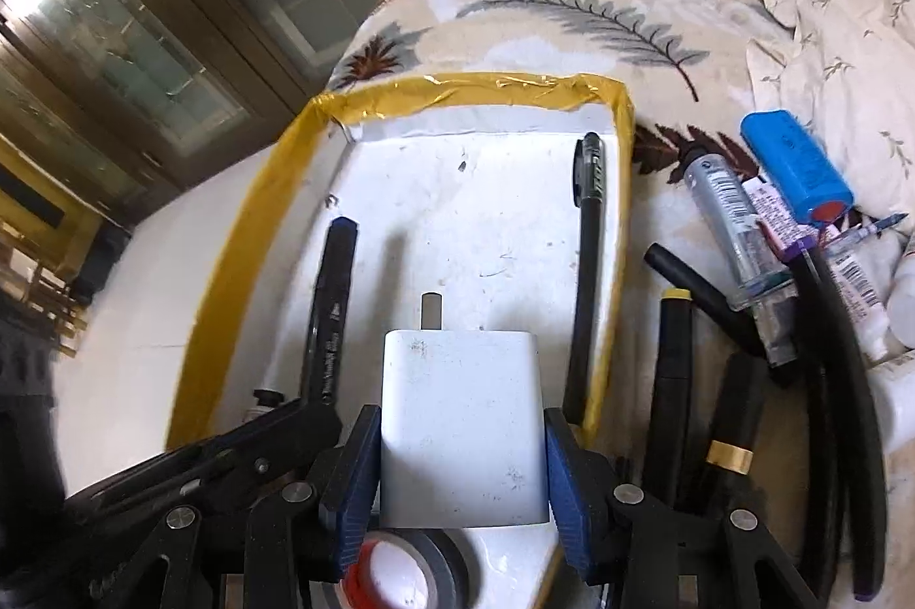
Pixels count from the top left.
Prompt: Give your best guess for how wide the white charger is. No need to be exact.
Response: 43 millimetres

Prompt: Which object has the greater depth, the white charger or the blue battery pack?
Response: the blue battery pack

